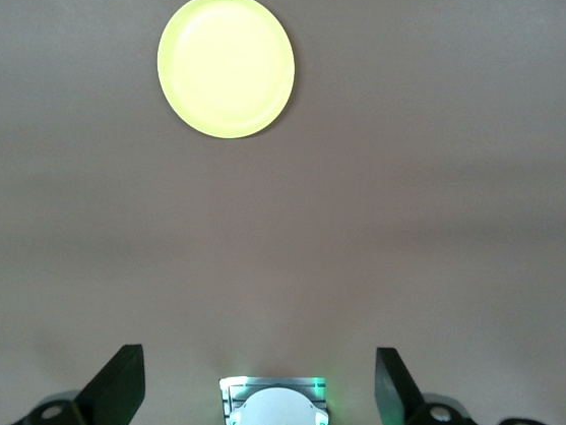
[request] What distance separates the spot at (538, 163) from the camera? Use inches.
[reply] about 22.0 in
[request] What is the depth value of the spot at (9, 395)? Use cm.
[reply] about 76.6 cm
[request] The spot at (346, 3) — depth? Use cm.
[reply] about 50.7 cm
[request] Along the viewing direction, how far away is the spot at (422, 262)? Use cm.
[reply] about 62.3 cm
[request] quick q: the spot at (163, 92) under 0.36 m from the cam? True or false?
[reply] false
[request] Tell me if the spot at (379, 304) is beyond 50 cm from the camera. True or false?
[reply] true
